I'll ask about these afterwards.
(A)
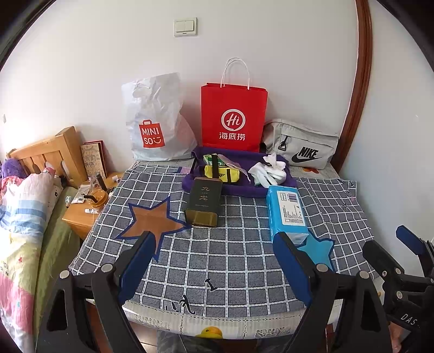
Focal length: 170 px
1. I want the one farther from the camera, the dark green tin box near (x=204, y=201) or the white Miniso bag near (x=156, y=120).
white Miniso bag
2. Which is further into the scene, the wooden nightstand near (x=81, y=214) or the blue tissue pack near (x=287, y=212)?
wooden nightstand
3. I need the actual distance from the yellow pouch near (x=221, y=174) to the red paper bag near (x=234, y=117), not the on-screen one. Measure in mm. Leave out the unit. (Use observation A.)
212
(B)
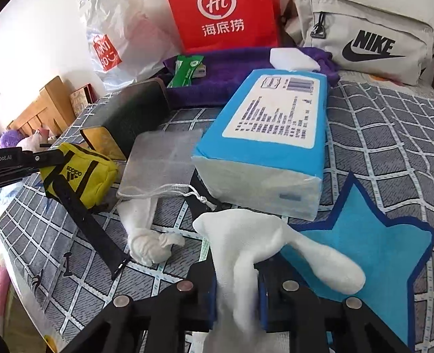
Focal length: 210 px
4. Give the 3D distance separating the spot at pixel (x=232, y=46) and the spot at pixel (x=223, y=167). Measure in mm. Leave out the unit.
392
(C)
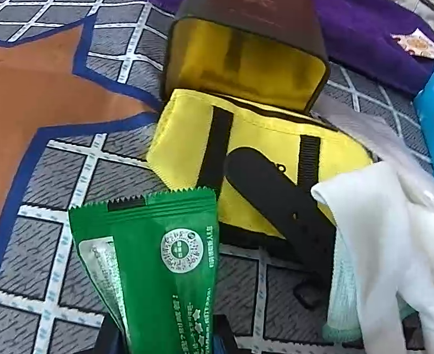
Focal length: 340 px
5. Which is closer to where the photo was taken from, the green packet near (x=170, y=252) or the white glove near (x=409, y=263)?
green packet
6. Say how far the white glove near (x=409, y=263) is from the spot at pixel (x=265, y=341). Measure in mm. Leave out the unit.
72
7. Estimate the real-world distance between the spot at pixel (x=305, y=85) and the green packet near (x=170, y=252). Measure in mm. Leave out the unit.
114
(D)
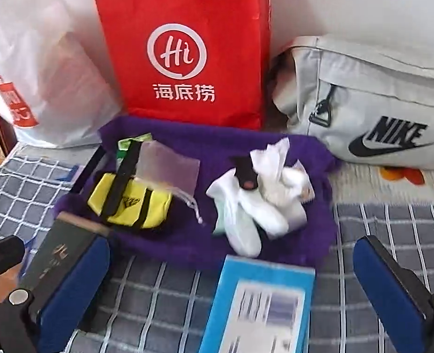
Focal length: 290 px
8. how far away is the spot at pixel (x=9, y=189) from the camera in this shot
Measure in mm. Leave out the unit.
418
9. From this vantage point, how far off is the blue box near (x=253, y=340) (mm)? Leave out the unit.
217
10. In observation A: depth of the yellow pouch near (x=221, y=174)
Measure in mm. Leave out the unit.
522
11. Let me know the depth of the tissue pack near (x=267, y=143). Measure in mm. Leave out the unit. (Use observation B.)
131
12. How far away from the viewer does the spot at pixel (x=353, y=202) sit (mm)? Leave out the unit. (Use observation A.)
488
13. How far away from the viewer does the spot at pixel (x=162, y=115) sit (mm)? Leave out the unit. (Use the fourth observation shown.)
453
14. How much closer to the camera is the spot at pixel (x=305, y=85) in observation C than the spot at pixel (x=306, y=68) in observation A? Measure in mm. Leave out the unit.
314
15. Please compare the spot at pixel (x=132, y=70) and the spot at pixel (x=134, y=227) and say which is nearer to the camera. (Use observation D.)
spot at pixel (x=134, y=227)
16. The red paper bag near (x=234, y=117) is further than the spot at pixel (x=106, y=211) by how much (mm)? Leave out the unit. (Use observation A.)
133
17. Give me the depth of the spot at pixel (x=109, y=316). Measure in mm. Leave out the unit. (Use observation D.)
288
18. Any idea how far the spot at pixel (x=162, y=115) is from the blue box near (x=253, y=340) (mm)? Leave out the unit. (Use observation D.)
356
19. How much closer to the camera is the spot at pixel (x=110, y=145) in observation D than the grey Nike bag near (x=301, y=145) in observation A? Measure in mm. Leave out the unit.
141
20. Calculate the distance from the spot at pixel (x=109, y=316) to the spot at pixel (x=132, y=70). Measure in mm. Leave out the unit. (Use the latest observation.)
339
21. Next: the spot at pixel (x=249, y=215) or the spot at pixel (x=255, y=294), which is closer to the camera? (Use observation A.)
spot at pixel (x=255, y=294)
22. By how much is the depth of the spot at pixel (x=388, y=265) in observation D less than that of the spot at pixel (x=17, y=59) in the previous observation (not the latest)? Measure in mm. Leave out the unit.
105
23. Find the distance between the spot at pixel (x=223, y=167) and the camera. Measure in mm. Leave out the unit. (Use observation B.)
137
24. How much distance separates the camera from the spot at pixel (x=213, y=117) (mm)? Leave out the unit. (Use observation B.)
270
